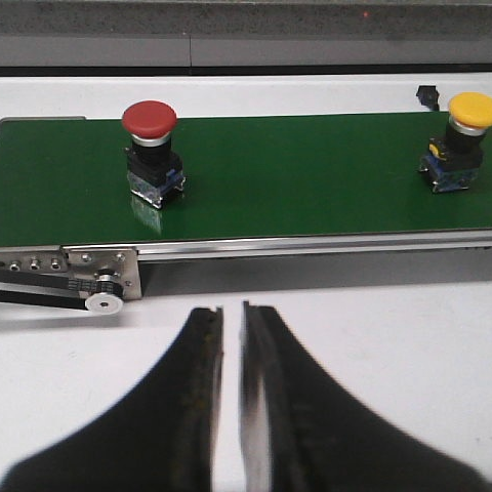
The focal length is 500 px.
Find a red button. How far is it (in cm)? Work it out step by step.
Location: (147, 118)
Edge pixels: (122, 119), (176, 119)
Span in the image = 176 - 122 = 54 px
Physical span: about 3.7 cm
Distance from the camera = focal length * physical span / span in the image = 500 * 3.7 / 54 = 34.3 cm
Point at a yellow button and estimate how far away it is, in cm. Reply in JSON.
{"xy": [475, 110], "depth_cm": 36.9}
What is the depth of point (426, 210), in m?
0.40
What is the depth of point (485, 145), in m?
0.46
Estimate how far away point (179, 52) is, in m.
0.62
